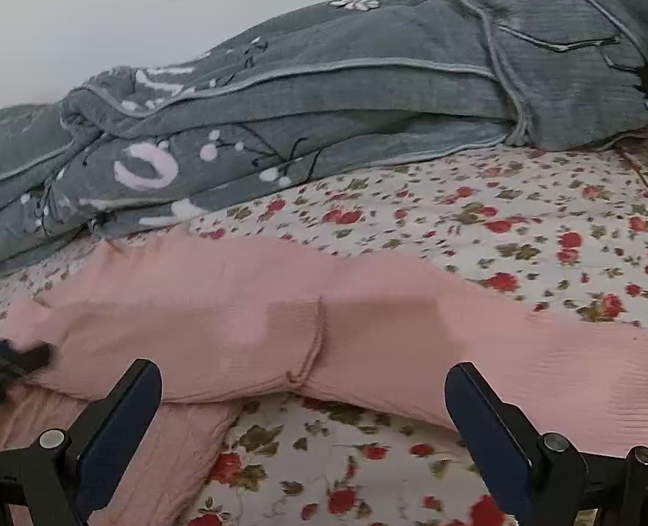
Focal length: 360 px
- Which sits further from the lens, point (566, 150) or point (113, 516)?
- My answer is point (566, 150).
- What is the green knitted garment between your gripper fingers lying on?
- It's pink, not green, and it's on a floral sheet.
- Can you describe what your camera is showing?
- A pink knitted garment lies on a white sheet with a red floral print, with a heap of grey patterned fabric behind it and two dark gripper fingers in the foreground.
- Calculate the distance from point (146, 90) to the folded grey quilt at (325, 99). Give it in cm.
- Roughly 35.0 centimeters in a straight line.
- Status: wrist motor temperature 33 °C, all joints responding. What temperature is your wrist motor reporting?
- My wrist motor is reporting 33 °C.
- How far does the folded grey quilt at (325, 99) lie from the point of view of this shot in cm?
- The depth is 37.0 centimeters.
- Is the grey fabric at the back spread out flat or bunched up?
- The grey fabric is bunched up in loose folds.
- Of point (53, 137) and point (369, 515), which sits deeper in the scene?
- Point (53, 137) is deeper.
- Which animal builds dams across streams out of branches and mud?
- Beavers build dams out of branches and mud.
